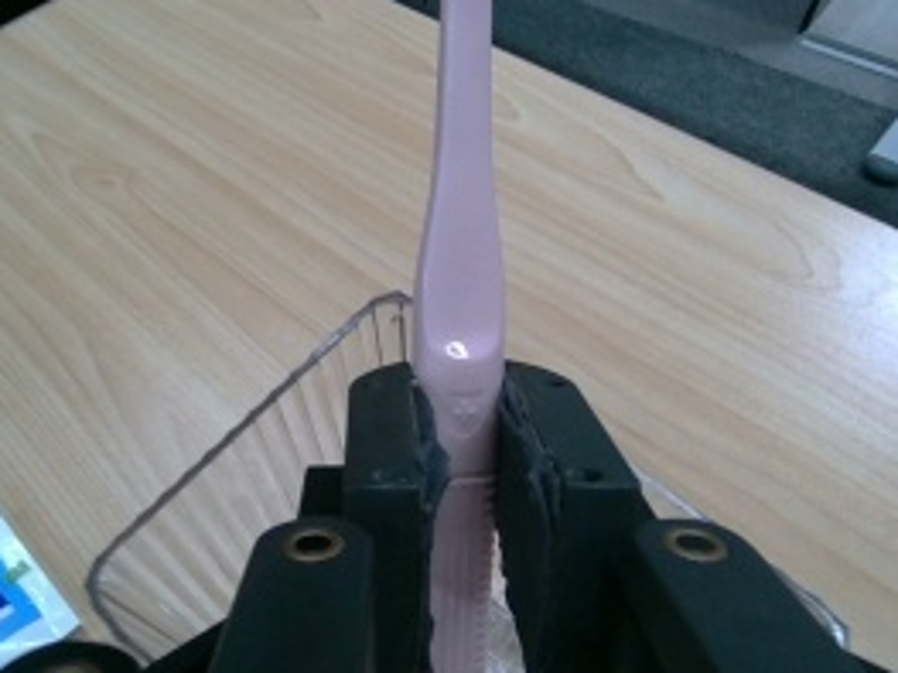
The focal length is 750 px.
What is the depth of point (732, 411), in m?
0.275
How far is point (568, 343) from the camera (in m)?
0.295
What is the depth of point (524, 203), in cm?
33.8
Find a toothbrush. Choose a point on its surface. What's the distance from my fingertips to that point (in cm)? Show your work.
Where the fingertips would meet: at (450, 425), depth ≈ 11.2 cm
Toothbrush: at (459, 261), depth ≈ 9.6 cm
Ahead = object depth - fingertip depth = 9.6 - 11.2 = -1.6 cm
Right of the fingertips ≈ 0.0 cm
Down from the fingertips ≈ -2.2 cm
Straight-line distance = √(ahead² + right² + down²) = √((-1.6)² + 0.0² + (-2.2)²) = 2.7 cm
